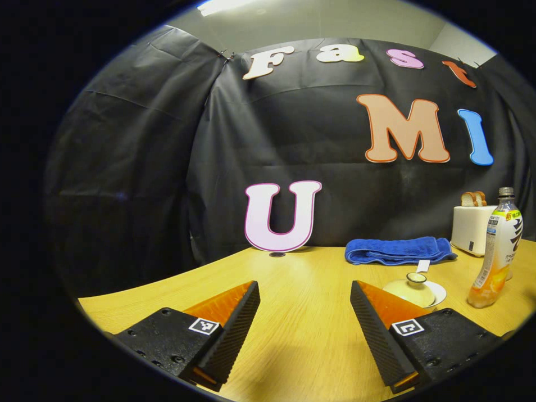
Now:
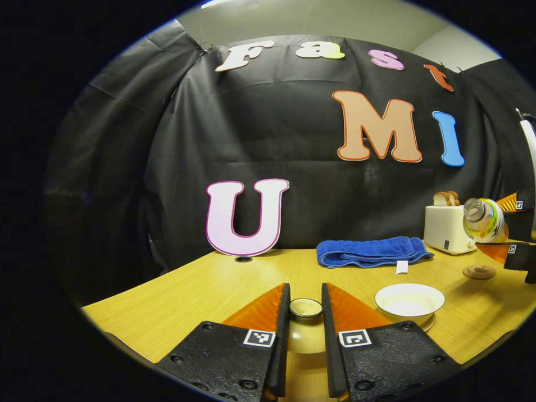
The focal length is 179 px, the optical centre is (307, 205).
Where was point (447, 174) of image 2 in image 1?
[476, 173]
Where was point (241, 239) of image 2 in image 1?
[276, 237]
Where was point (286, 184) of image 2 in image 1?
[318, 185]
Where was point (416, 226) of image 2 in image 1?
[445, 226]
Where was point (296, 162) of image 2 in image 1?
[328, 165]
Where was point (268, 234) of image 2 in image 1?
[301, 232]
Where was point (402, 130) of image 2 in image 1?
[428, 131]
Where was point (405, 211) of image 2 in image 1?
[435, 211]
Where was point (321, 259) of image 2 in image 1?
[347, 256]
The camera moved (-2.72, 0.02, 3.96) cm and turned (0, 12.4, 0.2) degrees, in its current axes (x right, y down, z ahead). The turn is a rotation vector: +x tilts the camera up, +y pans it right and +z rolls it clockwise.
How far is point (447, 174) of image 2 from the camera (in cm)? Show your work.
In image 1: (476, 173)
Lens distortion: too large to triangulate
Depth by eye ≈ 62.3 cm
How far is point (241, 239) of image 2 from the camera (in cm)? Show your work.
In image 1: (276, 237)
Lens distortion: too large to triangulate
Depth by eye ≈ 56.9 cm
